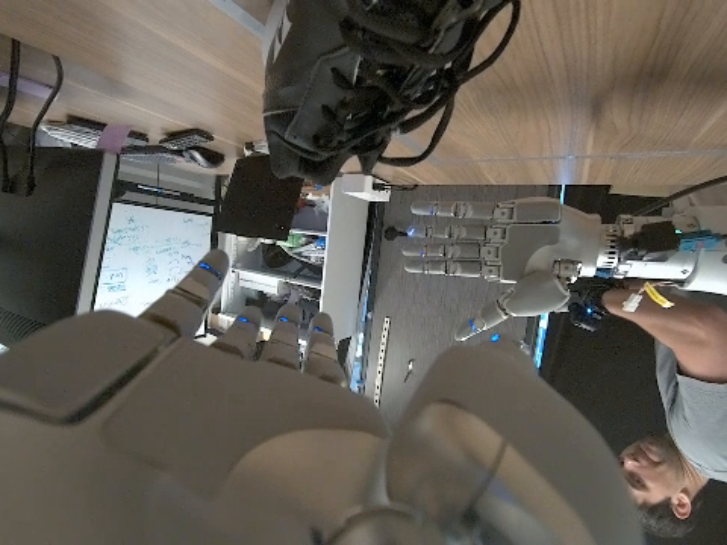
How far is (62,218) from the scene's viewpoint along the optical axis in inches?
21.47

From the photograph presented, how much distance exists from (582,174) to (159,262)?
1.906 metres

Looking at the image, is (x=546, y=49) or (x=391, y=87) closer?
(x=391, y=87)

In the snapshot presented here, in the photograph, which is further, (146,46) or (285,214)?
(285,214)

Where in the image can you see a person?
(712,395)

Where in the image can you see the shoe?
(371, 68)

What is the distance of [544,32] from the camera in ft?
0.857

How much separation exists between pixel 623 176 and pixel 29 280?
3.433ft

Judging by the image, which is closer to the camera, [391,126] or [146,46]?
[391,126]

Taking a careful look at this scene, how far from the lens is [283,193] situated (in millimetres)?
765

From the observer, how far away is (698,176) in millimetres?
568

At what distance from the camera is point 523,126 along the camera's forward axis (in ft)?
1.439

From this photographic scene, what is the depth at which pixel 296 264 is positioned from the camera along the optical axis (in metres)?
2.145

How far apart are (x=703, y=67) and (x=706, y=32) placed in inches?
2.01

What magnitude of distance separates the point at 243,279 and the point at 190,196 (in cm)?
60.9

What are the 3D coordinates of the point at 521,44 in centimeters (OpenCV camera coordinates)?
(12.3, -16.6, 27.8)

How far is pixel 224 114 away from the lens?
0.515 m

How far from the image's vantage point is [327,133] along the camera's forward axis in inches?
7.30

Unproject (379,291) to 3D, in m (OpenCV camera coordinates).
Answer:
(0.084, 0.103, 1.957)
